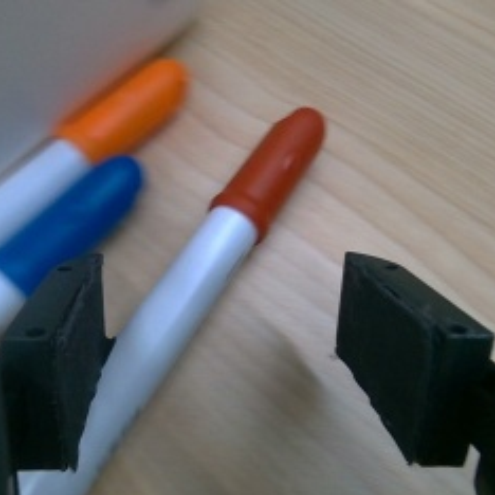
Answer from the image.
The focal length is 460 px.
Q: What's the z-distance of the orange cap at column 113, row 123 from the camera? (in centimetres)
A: 12.9 centimetres, roughly.
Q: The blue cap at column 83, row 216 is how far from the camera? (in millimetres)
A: That's 115 millimetres.
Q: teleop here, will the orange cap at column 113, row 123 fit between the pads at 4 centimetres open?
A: Yes
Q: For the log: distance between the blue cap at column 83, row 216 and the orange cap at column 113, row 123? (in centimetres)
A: Approximately 3.1 centimetres.
